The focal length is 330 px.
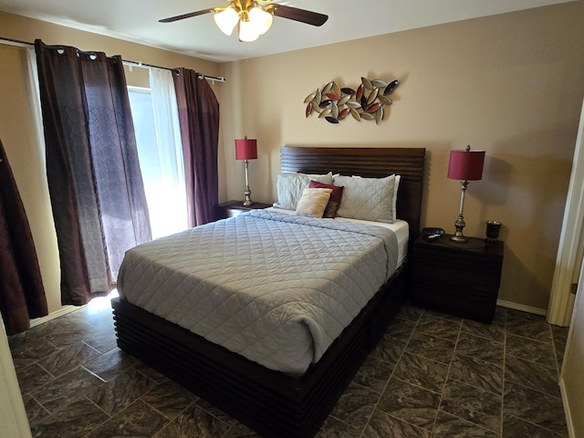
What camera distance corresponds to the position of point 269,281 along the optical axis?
70.9 inches

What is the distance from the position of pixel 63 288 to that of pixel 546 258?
403 centimetres

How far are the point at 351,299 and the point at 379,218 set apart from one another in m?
1.18

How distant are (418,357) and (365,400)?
58cm

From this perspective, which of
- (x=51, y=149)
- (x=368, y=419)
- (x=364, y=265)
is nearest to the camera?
(x=368, y=419)

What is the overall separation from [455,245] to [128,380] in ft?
8.45

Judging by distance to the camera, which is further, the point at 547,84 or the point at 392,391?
the point at 547,84

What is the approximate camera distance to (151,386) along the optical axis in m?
2.06

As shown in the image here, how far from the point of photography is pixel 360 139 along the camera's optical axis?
3.37 meters

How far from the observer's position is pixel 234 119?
4234 mm

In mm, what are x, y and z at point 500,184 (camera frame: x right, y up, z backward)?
(1740, 286, -2766)

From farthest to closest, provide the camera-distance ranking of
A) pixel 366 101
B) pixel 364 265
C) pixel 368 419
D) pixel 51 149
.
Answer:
pixel 366 101, pixel 51 149, pixel 364 265, pixel 368 419

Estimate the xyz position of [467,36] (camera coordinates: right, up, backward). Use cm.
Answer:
(144, 149, -271)

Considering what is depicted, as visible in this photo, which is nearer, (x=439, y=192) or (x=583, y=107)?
(x=583, y=107)

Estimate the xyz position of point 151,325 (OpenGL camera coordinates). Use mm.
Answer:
(-883, -666, -2076)

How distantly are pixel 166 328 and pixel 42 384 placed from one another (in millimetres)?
902

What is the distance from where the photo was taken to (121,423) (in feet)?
5.90

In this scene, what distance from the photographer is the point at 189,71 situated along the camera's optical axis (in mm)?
3576

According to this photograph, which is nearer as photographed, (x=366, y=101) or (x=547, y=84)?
(x=547, y=84)

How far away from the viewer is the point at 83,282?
2.88 meters

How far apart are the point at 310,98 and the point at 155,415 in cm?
310

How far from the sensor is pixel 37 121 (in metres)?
2.63

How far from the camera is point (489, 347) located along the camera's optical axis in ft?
7.82
